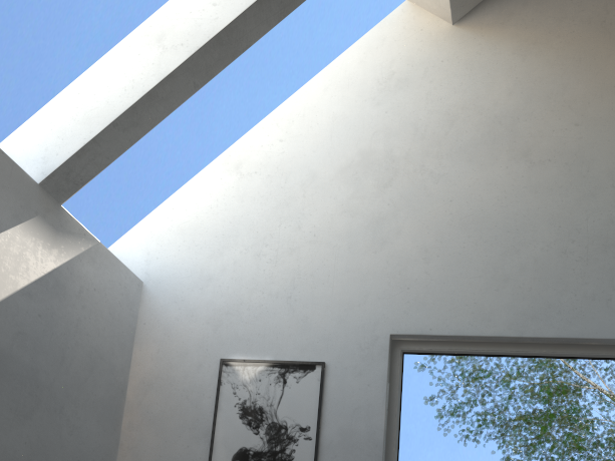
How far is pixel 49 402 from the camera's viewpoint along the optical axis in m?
3.21

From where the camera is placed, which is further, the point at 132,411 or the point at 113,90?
the point at 132,411

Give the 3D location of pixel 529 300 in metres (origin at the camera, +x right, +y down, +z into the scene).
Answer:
(0.89, 0.29, 3.66)

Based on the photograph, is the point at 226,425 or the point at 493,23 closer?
the point at 226,425

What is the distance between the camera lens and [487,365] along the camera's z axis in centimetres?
367

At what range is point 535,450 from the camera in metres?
3.49

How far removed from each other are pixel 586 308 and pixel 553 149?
0.72 meters

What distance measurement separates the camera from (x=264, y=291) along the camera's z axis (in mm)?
3935

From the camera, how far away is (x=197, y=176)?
14.0 ft

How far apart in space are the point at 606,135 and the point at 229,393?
6.34ft

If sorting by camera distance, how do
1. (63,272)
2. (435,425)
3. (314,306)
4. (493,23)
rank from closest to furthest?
(63,272), (435,425), (314,306), (493,23)

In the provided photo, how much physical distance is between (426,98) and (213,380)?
162 centimetres

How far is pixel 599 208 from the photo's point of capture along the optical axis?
12.3 feet

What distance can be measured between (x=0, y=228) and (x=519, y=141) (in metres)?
2.24

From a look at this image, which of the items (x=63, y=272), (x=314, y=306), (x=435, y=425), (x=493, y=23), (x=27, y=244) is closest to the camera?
(x=27, y=244)

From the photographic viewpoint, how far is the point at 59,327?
3.32 m

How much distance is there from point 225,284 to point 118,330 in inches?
20.9

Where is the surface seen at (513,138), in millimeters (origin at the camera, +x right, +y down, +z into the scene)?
(887, -387, 3978)

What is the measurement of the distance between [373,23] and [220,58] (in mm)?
9031

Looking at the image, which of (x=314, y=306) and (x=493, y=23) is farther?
(x=493, y=23)

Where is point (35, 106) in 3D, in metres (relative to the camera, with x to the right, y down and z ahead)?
(-3.56, -1.64, 11.50)

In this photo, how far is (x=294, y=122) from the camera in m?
4.27

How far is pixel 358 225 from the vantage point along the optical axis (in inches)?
156
